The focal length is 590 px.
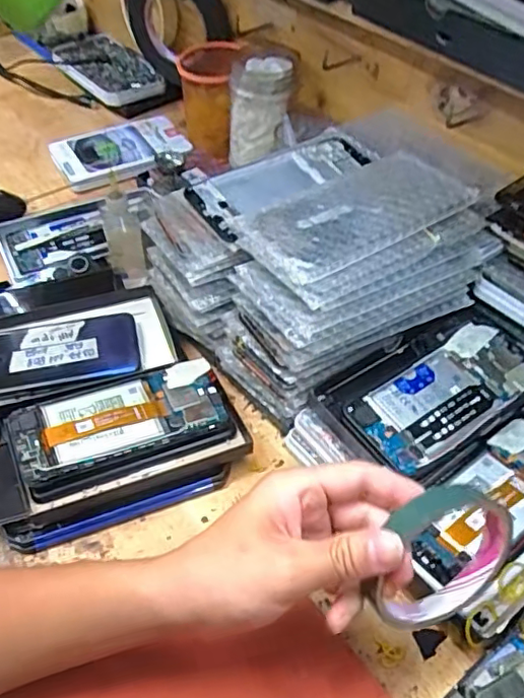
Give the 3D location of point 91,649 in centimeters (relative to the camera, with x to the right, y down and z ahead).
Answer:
(-9.4, 16.5, 29.2)

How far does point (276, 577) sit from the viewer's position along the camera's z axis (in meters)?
0.27

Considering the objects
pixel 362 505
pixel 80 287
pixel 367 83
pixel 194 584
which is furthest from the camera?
pixel 367 83

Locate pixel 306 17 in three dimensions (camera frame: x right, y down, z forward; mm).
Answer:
(41, -317, 658)

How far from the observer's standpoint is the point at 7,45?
0.94m

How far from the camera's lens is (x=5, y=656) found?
28.7 cm

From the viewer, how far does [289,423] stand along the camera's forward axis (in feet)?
1.55

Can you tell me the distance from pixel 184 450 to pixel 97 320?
0.16 metres

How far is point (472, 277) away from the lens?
48.9 centimetres

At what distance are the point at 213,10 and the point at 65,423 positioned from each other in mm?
583

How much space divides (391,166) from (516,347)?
17.7 centimetres

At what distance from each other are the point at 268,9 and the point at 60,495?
609mm

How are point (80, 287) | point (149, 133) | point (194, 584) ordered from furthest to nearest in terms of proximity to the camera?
1. point (149, 133)
2. point (80, 287)
3. point (194, 584)

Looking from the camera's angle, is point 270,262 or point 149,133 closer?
point 270,262

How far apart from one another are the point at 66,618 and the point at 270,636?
0.14 m

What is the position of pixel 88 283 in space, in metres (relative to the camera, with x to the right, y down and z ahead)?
(-0.162, -0.055, 0.556)

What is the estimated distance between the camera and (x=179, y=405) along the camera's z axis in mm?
458

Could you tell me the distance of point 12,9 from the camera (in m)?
0.40

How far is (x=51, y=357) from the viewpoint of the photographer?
49.1 centimetres

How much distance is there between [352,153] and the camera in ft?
1.78

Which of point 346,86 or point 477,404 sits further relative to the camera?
point 346,86

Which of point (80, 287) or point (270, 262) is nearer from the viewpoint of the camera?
point (270, 262)

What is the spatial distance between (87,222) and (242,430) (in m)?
0.31
